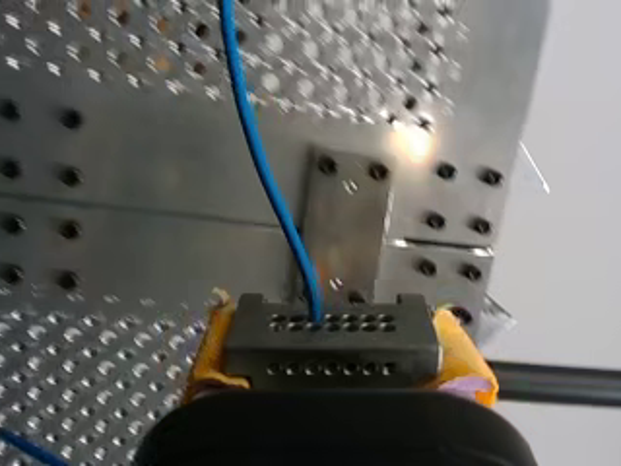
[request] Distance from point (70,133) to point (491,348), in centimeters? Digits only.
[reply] 32.1
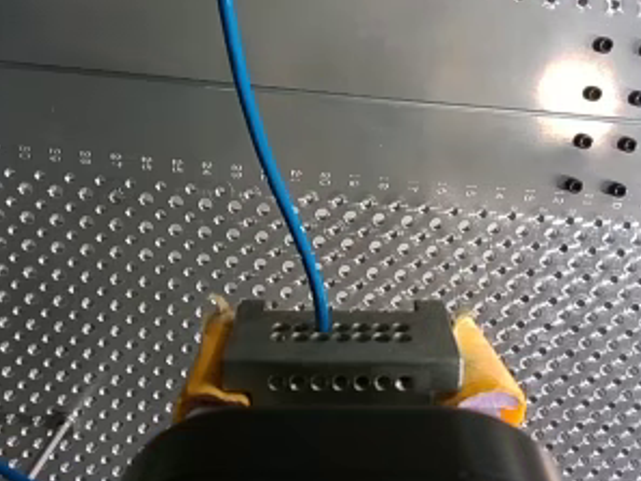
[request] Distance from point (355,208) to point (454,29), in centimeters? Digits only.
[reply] 13.2
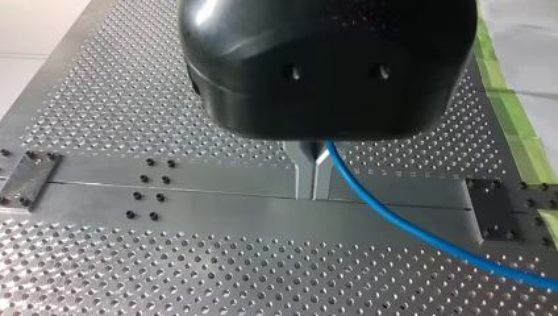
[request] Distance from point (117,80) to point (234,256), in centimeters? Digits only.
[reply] 40.9
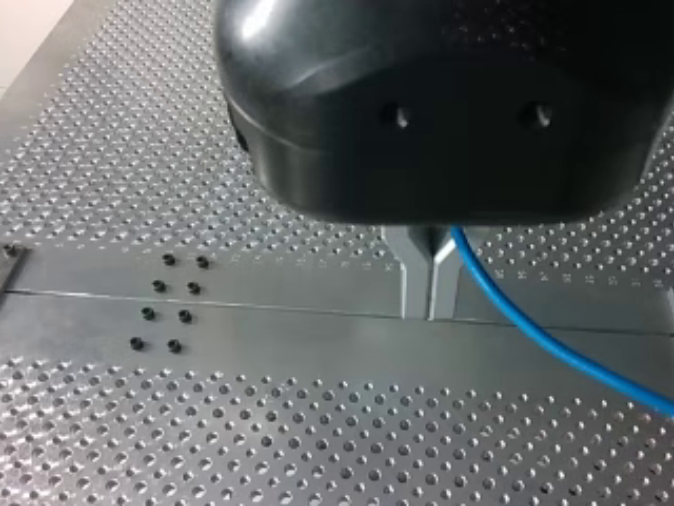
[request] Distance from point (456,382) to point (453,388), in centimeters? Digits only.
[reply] 0.6
